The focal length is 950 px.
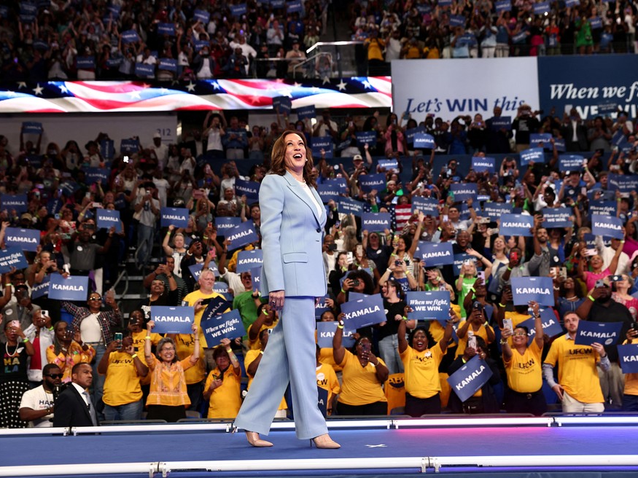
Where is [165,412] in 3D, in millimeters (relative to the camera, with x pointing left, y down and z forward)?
(1419, 1611, 8781)

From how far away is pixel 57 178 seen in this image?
16123mm

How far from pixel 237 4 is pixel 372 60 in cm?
354

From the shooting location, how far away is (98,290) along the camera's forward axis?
479 inches

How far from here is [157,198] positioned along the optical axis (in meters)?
14.4

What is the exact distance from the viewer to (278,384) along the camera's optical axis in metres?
4.84

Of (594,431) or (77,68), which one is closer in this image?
(594,431)

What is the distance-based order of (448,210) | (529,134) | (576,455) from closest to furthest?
(576,455) → (448,210) → (529,134)

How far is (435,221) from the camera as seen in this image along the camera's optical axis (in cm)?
1249

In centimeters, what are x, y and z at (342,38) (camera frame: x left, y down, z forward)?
(-55, -474, 2236)

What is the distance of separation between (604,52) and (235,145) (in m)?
8.79

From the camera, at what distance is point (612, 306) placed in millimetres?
9478

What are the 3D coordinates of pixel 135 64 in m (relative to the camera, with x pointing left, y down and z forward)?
(3.81, -3.63, 19.70)

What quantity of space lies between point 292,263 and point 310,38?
53.9 ft

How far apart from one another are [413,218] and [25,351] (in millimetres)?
5508

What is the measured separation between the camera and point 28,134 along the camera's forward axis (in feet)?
68.2

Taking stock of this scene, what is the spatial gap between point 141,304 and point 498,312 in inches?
204

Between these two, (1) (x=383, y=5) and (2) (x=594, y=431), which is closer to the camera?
(2) (x=594, y=431)

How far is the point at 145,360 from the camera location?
901 cm

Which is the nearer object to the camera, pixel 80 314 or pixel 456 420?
pixel 456 420

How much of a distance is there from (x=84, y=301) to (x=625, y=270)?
6.54m

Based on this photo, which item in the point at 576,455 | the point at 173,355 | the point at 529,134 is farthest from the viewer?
the point at 529,134

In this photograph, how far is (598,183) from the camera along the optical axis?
597 inches
